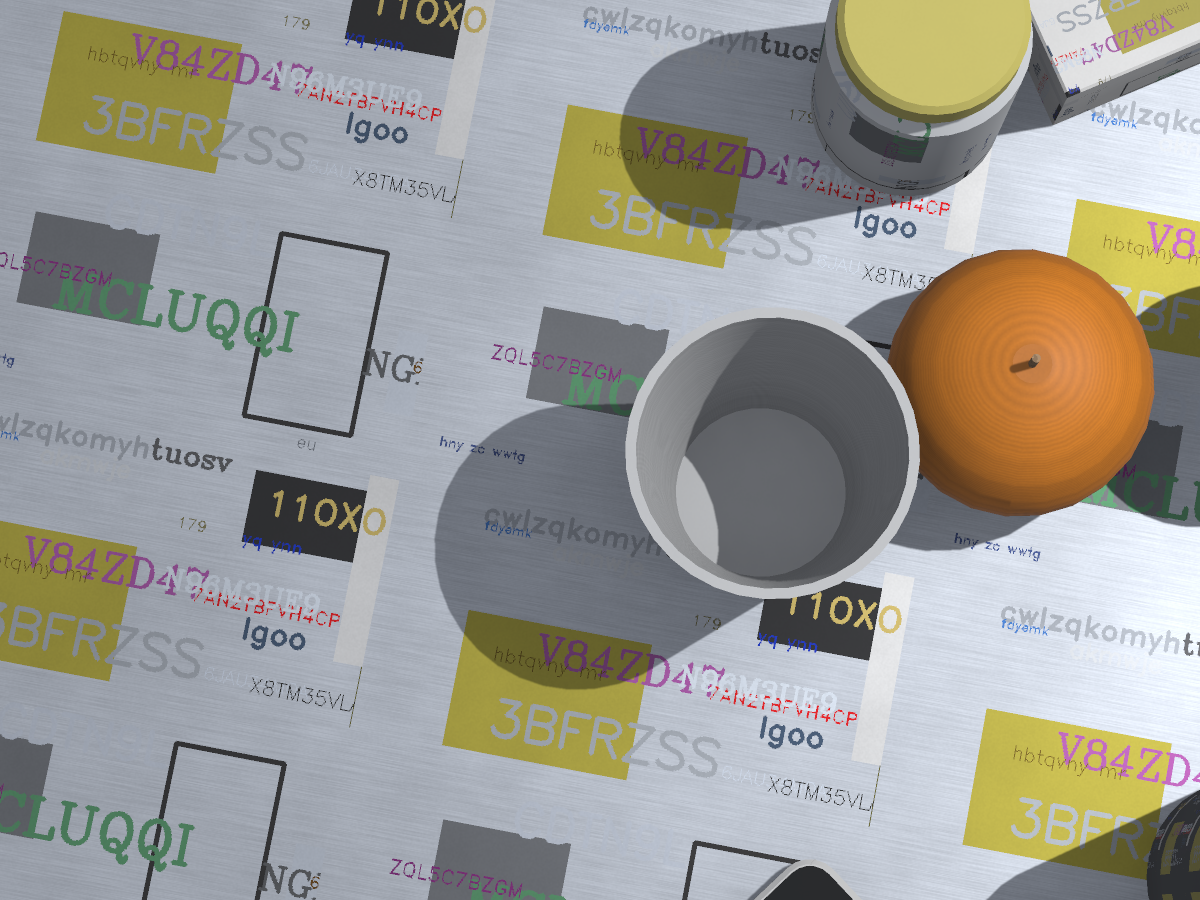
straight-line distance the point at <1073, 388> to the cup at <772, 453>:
0.109 metres.
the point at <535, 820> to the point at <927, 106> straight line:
0.253 metres.
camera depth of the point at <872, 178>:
1.118 metres.
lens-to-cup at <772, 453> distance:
1.124 metres.
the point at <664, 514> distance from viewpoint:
1.072 metres.
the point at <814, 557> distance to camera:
1.119 metres.
